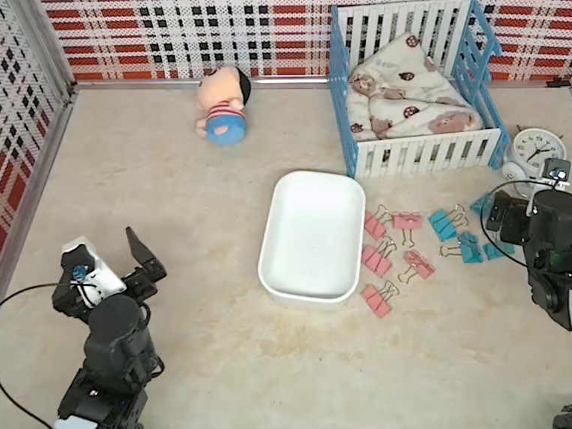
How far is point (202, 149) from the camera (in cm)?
111.7
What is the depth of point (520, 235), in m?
0.807
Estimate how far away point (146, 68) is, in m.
1.272
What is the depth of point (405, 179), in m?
1.081
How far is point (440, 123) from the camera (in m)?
1.042
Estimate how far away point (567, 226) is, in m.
0.681
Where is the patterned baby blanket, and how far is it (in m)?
(397, 92), 1.192 m
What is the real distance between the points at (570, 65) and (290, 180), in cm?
71.8
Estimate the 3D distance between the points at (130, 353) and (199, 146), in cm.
54.6
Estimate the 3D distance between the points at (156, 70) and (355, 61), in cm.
46.3
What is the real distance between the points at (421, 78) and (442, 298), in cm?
47.1
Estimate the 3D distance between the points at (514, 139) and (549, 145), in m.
0.070
